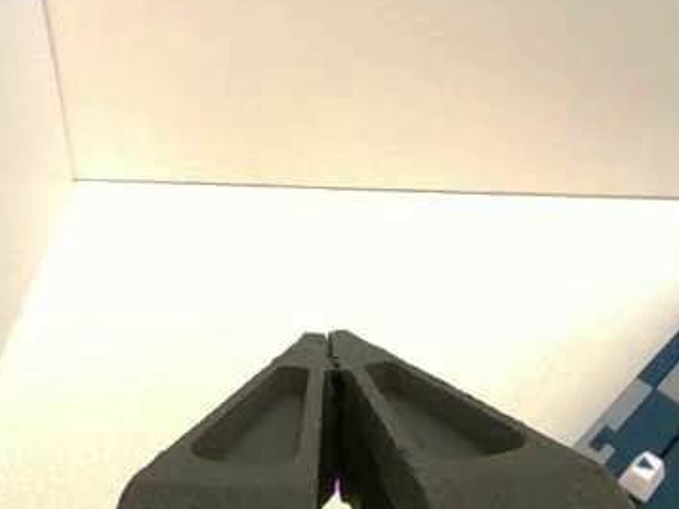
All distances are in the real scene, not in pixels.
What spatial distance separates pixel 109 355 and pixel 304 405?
17.87 inches

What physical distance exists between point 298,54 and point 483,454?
20.78 inches

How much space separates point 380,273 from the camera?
0.598 m

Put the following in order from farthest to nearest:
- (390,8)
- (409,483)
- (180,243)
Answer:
(180,243)
(390,8)
(409,483)

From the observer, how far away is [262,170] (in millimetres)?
662

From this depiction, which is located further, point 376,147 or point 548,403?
point 376,147

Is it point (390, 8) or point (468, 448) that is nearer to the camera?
point (468, 448)

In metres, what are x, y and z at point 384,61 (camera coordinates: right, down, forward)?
(0.031, -0.139, 0.595)

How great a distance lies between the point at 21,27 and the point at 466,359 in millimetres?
368

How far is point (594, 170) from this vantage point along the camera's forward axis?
65.3 centimetres

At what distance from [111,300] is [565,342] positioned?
308 millimetres

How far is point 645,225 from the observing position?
0.647m

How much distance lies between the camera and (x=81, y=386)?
51.6 cm

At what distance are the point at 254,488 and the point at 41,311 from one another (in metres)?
0.516

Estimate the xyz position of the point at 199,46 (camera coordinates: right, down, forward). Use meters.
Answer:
(-0.102, -0.151, 0.589)

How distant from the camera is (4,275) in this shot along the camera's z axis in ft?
1.734

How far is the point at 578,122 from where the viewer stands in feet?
2.052

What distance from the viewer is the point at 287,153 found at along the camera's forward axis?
65.0 cm

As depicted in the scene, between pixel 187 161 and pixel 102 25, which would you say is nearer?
pixel 102 25

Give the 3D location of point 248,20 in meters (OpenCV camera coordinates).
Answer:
(-0.065, -0.166, 0.575)

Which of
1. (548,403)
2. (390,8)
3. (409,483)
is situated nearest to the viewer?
(409,483)

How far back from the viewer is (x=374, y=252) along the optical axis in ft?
2.014

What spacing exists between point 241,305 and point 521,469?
490 mm
